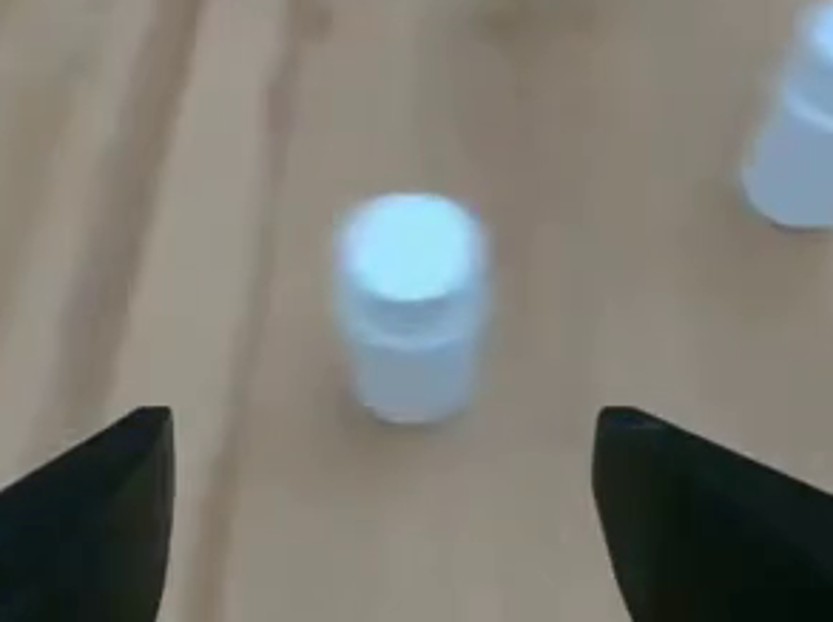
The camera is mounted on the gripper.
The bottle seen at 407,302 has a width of 4.2 centimeters.
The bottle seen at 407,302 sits 23.7 centimeters from the camera.
